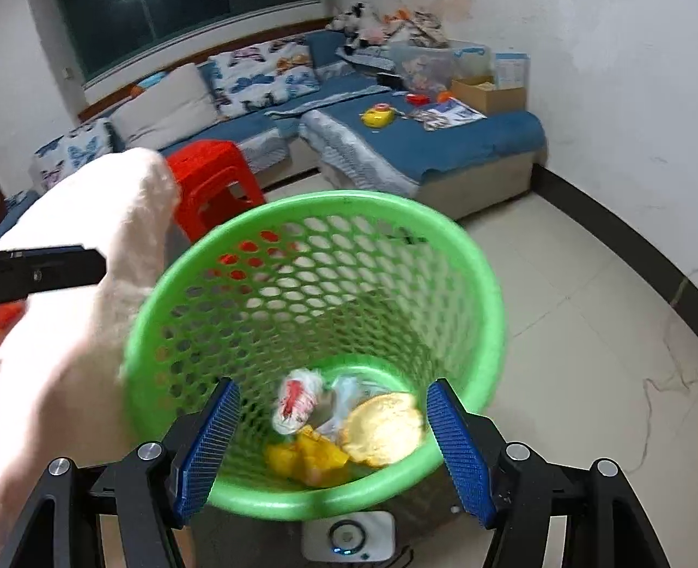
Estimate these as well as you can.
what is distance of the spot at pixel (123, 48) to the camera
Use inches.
67.8 inches
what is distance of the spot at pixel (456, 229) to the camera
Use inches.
9.7 inches
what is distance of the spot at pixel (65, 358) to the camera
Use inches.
7.0 inches
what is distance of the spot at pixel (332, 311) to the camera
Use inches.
15.5 inches
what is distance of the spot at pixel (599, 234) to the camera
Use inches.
41.4 inches
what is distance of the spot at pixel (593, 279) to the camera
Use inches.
37.1 inches
